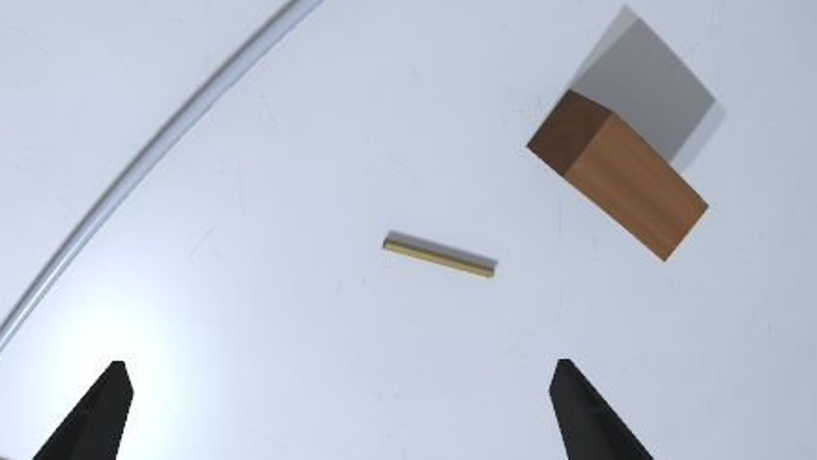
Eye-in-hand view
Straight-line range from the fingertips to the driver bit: 131 mm.
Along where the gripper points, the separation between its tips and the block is 91 mm.
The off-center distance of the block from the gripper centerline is 99 mm right.
